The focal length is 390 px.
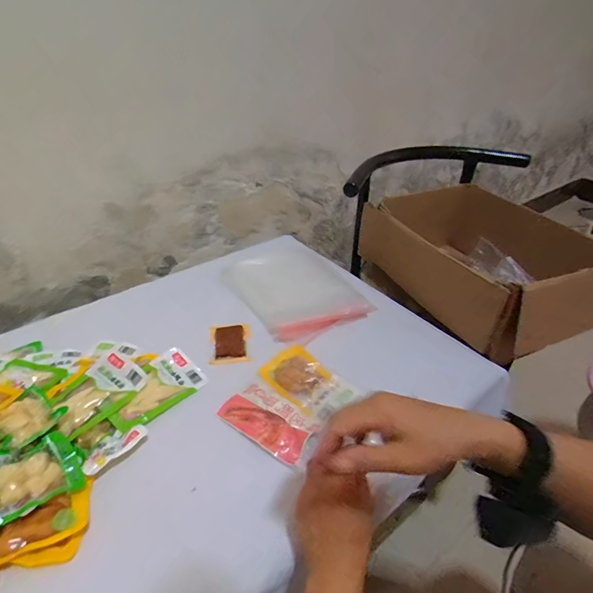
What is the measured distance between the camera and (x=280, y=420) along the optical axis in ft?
1.710

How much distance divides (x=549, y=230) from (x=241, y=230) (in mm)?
734

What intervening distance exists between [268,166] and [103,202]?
40.9 cm

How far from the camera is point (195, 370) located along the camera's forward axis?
596mm

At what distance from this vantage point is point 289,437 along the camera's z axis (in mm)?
501

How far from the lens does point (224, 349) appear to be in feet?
2.081

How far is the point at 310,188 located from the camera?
1150 millimetres

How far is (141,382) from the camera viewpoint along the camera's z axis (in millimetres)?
534

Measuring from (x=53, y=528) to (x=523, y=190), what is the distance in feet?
7.692

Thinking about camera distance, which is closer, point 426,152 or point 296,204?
point 426,152

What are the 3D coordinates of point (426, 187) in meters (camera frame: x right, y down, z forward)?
(0.490, -0.411, 1.456)

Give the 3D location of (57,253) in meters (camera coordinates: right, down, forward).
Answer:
(-0.494, -0.088, 0.798)

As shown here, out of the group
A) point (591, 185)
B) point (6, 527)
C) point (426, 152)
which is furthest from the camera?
point (591, 185)

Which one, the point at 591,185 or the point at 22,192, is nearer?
the point at 22,192

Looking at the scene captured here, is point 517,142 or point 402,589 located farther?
point 517,142

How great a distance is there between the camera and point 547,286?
2.014 feet

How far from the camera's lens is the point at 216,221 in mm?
1014

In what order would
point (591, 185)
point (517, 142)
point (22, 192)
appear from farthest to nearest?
point (591, 185)
point (517, 142)
point (22, 192)

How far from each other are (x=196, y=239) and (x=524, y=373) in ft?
4.230

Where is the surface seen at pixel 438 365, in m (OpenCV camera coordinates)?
(0.251, 0.123, 0.684)

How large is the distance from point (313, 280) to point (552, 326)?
0.422 m

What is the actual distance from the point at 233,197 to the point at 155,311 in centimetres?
35.0

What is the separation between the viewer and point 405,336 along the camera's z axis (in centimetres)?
71.0
